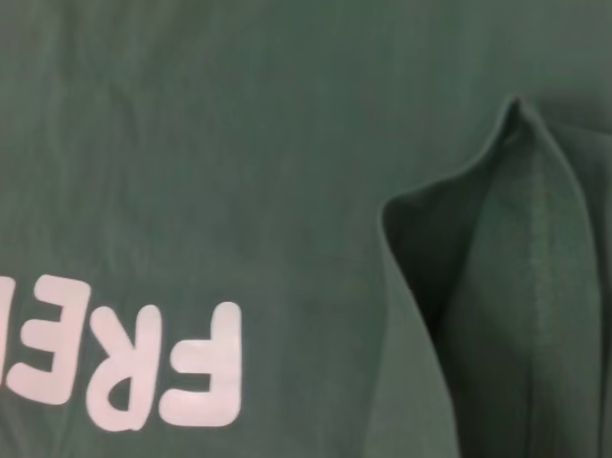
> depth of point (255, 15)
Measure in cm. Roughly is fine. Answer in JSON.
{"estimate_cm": 29}
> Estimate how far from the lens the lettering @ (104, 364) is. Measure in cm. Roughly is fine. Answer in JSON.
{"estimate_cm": 28}
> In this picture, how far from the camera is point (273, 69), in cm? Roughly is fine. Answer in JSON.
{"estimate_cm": 28}
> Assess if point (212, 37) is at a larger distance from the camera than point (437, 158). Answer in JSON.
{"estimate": true}
